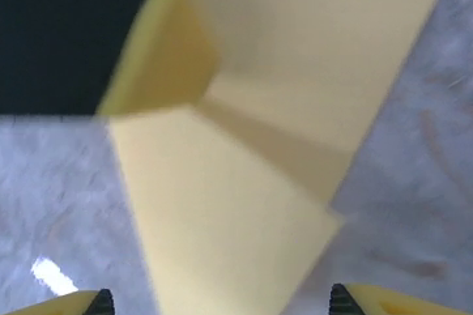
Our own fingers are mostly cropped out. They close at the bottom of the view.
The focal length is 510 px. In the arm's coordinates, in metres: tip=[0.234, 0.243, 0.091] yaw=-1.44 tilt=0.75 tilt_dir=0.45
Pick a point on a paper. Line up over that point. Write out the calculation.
Paper: pixel (233, 235)
Going straight down, the gripper lands at: (290, 286)
Gap right in the image ≈ -0.019 m
Gap up in the image ≈ 0.018 m
Image right, in the arm's axes = (cos(yaw), sin(yaw)) = (cos(-1.44), sin(-1.44)) = (0.130, -0.991)
Image up, in the arm's axes = (-sin(yaw), cos(yaw)) = (0.991, 0.130)
Move = gap right · image right + gap up · image up = -0.019 · (0.130, -0.991) + 0.018 · (0.991, 0.130) = (0.015, 0.021) m
Goal = tip + move = (0.234, 0.243) + (0.015, 0.021) = (0.249, 0.264) m
Length of the move = √(0.015² + 0.021²) = 0.026 m
Lined up before the move (within 0.02 m)? 0.026 ≥ 0.02, so no
